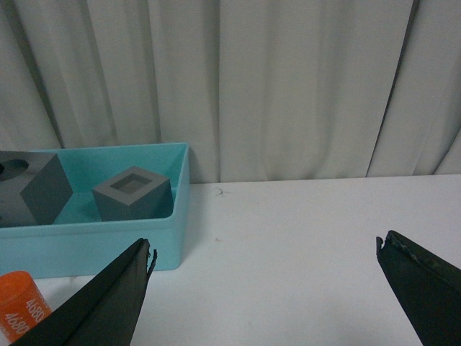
Tell the distance of the fingers tips to the square-recess cube at (137, 194). Use a full sentence.
The distance from the fingertips to the square-recess cube at (137, 194) is 14.9 in.
Which way must you shift to be aligned with the blue box at (77, 245): left or right? Use a full sentence.
To grasp the blue box at (77, 245), the jaws have to slide left.
Tell me how much farther the gripper must advance to line up with the orange cylinder. Use a full sentence.
Only counting the approach direction, the orange cylinder is forward of the fingertip plane by 4.6 in.
Is it an upward or downward move in the gripper's image to point at the blue box at (77, 245)? Use a full sentence.
For the jaws to point directly at the blue box at (77, 245), the camera frame direction is down.
Give me the side offset to the orange cylinder, measured from the fingertips. Use a full sentence.
With respect to the gripper tips, the lateral displacement of the orange cylinder is 9.0 in left.
